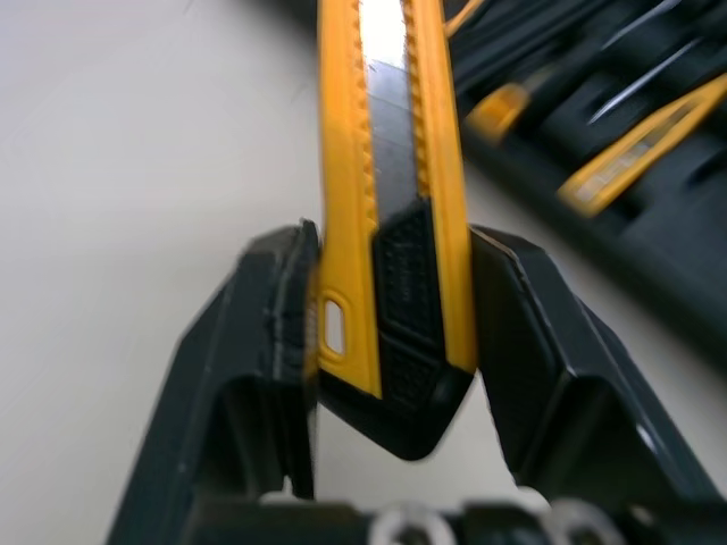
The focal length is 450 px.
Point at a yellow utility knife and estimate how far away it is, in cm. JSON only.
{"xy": [394, 303], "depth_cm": 8.5}
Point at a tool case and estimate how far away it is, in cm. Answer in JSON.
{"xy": [592, 108], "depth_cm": 19.5}
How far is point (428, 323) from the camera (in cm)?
8.3
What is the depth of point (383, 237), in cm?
8.7
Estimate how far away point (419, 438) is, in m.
0.085
